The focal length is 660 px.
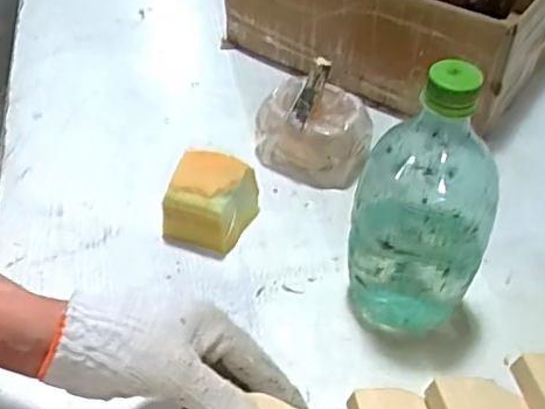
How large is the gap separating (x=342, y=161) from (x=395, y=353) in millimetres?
184

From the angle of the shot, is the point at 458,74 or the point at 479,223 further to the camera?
the point at 479,223

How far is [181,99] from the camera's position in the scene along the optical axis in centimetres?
70.1

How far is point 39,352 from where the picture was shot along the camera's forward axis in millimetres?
347

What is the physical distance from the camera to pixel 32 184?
0.599m

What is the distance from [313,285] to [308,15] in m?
0.310

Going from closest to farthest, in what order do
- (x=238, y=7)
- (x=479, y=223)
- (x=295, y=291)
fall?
1. (x=479, y=223)
2. (x=295, y=291)
3. (x=238, y=7)

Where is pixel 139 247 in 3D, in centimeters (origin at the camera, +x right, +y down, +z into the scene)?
(-11.1, 3.5, 54.6)

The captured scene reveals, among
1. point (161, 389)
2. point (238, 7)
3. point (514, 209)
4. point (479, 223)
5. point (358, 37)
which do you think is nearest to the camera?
point (161, 389)

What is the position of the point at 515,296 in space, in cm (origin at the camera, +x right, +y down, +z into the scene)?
(19.3, 7.3, 52.7)

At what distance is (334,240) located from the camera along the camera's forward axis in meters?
0.548

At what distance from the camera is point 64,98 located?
714mm

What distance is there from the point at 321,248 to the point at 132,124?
0.268 metres

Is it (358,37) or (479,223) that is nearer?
(479,223)

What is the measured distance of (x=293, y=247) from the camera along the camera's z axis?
1.807 ft

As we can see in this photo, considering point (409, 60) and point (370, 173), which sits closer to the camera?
point (370, 173)

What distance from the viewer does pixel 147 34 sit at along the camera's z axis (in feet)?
2.574

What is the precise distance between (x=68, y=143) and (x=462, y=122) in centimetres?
41.4

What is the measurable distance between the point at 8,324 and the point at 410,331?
0.282 meters

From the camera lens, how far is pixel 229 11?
2.417ft

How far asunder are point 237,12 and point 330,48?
5.11 inches

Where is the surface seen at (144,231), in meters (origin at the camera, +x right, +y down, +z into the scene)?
(-0.108, 0.023, 0.552)

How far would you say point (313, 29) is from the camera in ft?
2.312
